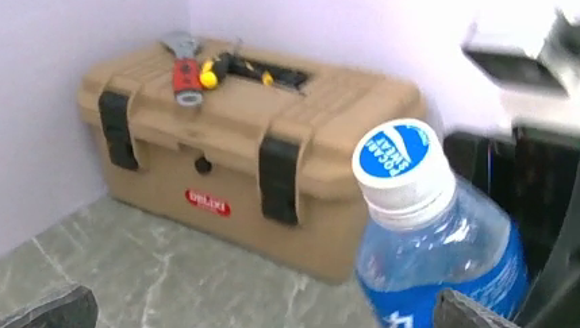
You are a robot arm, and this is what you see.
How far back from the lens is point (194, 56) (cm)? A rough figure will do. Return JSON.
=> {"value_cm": 85}
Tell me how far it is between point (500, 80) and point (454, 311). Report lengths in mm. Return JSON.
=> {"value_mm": 182}
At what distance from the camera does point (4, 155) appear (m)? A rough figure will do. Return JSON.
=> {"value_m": 0.78}
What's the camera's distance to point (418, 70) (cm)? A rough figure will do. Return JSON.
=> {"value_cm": 82}
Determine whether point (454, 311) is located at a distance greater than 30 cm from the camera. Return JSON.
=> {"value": false}
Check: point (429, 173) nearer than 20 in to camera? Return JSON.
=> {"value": true}
